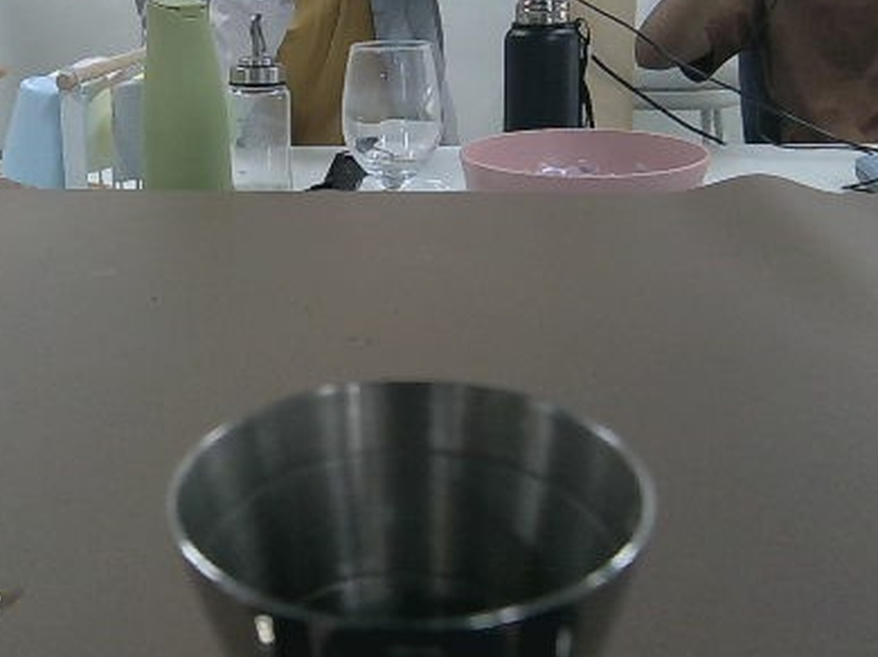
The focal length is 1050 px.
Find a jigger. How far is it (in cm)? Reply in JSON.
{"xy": [410, 550], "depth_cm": 12.6}
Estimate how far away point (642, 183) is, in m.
0.763
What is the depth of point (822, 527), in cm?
29.9
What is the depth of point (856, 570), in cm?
27.9
